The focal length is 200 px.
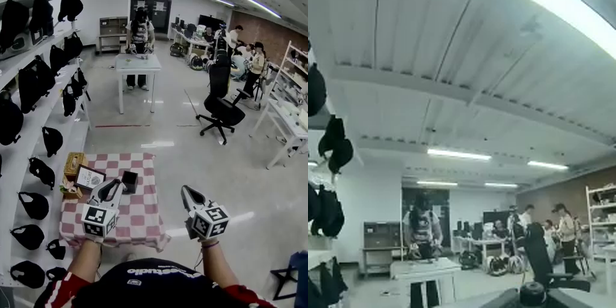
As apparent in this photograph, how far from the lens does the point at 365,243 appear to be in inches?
166.76

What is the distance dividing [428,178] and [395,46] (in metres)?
3.756

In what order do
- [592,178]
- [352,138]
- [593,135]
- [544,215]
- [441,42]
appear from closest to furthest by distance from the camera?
[441,42], [593,135], [352,138], [592,178], [544,215]

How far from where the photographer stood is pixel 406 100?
2970 mm

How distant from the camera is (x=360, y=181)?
4.588m

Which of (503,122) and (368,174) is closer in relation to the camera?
(503,122)

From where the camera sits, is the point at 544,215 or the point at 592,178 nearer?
the point at 592,178

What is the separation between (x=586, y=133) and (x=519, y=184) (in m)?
2.591

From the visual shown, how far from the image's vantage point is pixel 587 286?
135.6 cm

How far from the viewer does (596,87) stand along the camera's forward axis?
87.00 inches

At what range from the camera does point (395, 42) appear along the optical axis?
6.589ft

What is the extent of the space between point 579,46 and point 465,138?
2746 mm

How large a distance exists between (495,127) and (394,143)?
2.097 m

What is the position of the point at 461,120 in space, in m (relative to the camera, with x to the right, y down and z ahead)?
(-0.008, -0.551, 3.328)

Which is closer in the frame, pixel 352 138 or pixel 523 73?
pixel 523 73

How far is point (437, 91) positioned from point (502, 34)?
101.6 centimetres

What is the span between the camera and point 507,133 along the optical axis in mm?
3756

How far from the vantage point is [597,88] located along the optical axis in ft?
7.310

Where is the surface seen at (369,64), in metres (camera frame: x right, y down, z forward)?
(-1.082, -1.028, 2.281)

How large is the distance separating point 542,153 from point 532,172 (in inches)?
23.14

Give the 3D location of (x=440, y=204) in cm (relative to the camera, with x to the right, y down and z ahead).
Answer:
(-62.8, 133.8, 531.8)

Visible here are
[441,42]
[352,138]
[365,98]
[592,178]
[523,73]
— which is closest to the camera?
[441,42]

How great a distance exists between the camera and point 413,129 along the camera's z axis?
12.413 feet
